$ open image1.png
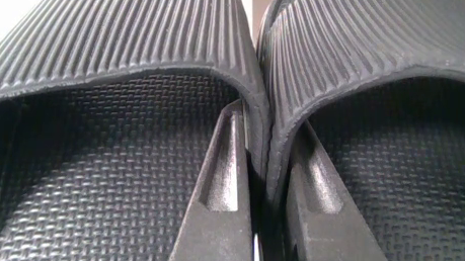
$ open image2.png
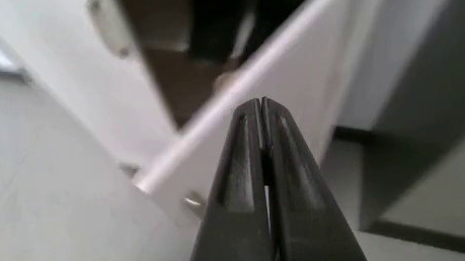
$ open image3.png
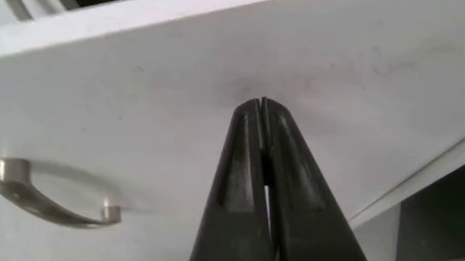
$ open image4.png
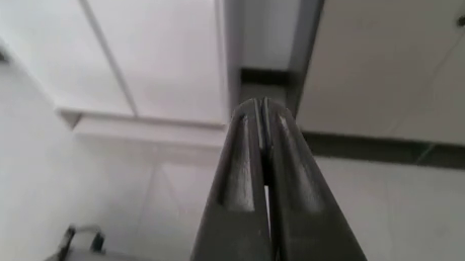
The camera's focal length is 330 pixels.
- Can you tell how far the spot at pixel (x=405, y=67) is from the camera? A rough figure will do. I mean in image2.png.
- 795 mm from the camera.
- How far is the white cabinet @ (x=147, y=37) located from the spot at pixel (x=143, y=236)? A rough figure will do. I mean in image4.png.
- 576 mm
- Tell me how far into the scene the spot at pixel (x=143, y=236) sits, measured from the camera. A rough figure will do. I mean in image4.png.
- Estimated at 1007 mm.
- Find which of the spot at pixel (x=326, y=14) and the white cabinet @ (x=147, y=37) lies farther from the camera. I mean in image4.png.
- That's the white cabinet @ (x=147, y=37).
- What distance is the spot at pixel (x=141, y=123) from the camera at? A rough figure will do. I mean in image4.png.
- Approximately 1143 mm.
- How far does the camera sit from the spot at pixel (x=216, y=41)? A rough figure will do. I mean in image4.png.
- Roughly 807 mm from the viewpoint.
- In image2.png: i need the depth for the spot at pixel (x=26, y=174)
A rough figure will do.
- That's 1217 mm.
